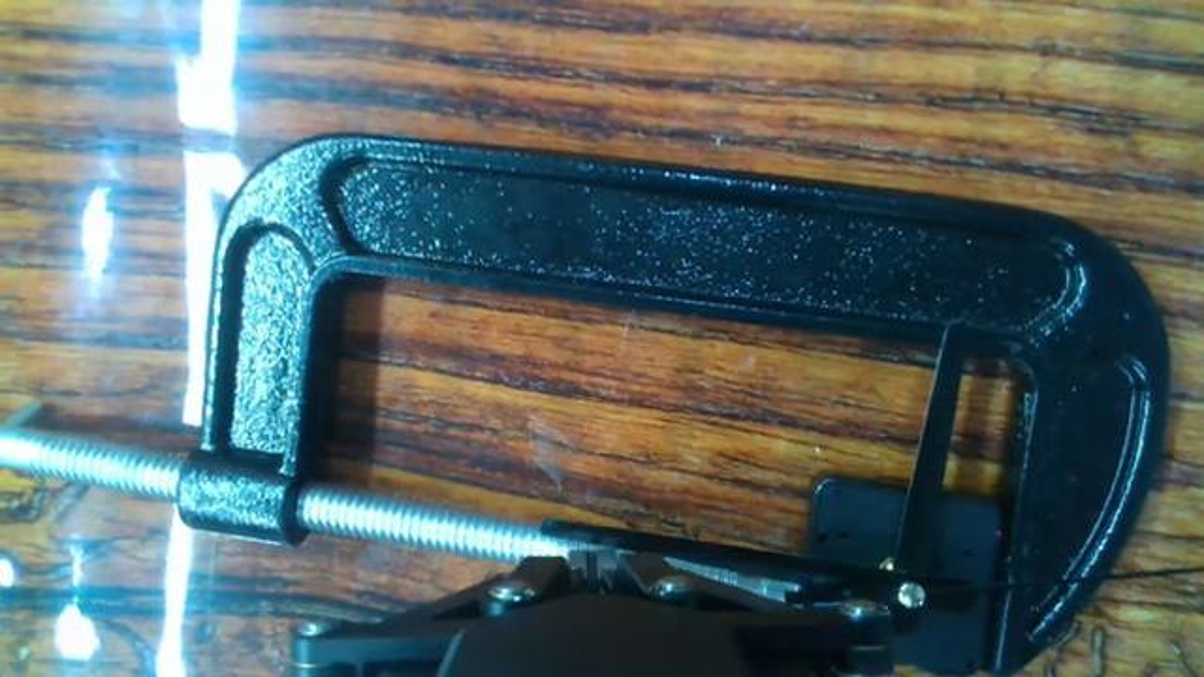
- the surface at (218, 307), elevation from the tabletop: 1.5 centimeters
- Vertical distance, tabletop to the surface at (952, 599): 2.5 centimeters
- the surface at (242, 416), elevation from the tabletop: 1.7 centimeters
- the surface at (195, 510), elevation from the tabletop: 2.8 centimeters
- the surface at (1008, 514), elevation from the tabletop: 1.7 centimeters
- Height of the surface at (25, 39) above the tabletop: 0.0 centimeters
